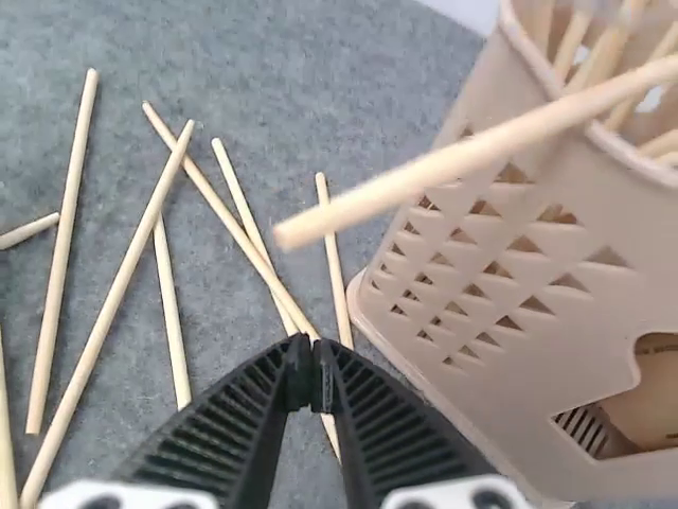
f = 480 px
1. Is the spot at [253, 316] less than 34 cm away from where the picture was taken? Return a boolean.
true
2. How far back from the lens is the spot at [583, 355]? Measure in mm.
Its depth is about 144 mm.
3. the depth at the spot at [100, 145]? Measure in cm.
25 cm.
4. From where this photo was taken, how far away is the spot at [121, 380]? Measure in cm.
About 20 cm.
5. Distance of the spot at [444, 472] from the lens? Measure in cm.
8 cm or so.
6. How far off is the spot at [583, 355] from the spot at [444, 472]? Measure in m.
Approximately 0.08 m.
